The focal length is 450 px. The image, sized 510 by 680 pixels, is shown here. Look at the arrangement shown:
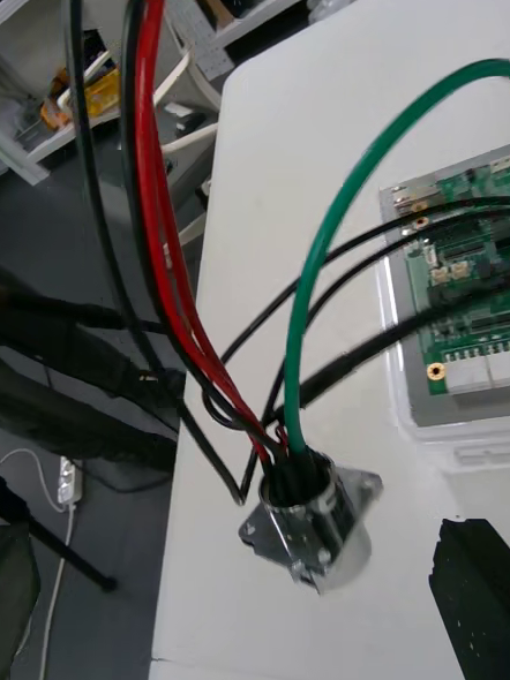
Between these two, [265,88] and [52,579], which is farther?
[52,579]

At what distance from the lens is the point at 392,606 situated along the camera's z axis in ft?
1.02

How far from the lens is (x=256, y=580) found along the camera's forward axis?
1.202 ft

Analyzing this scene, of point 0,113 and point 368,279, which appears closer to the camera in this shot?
point 368,279

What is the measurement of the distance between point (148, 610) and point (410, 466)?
120.3 cm

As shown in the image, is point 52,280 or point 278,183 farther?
point 52,280

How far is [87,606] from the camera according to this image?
1.36m

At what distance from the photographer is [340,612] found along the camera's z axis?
326 mm

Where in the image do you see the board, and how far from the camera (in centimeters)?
[472, 331], 22.3 centimeters

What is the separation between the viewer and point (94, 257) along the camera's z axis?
218.2 centimetres

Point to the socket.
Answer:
(314, 524)

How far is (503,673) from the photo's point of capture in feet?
0.26

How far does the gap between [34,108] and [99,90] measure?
71.8 centimetres

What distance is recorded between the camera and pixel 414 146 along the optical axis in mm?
508

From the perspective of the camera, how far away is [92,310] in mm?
1063

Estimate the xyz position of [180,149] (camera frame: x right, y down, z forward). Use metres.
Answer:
(-0.206, -0.531, 1.239)

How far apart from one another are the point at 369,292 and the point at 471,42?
0.36 metres

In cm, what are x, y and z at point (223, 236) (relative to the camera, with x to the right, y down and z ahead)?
(-4.3, -13.8, 60.2)

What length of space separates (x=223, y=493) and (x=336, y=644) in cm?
15.1
